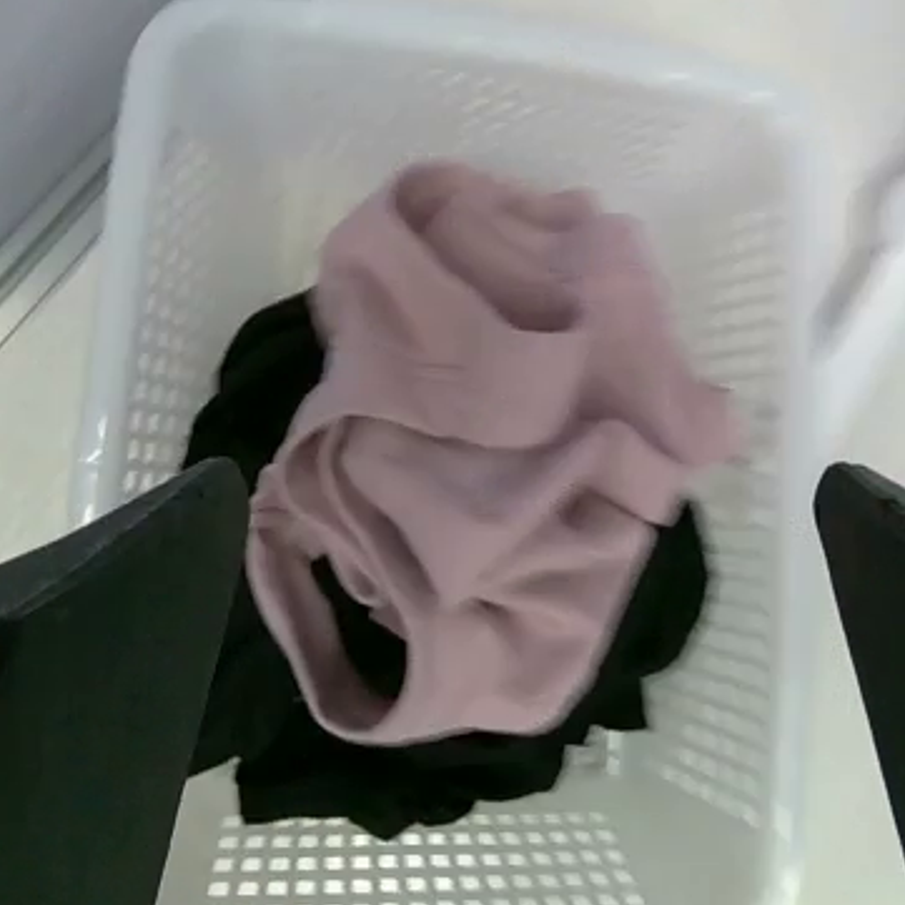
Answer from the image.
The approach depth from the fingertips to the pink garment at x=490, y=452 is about 106 millimeters.
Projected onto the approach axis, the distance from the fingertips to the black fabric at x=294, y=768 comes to 44 millimeters.
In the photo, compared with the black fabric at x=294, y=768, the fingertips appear higher.
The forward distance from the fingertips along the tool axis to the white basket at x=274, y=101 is 251 millimeters.
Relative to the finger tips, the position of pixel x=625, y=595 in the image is lower.
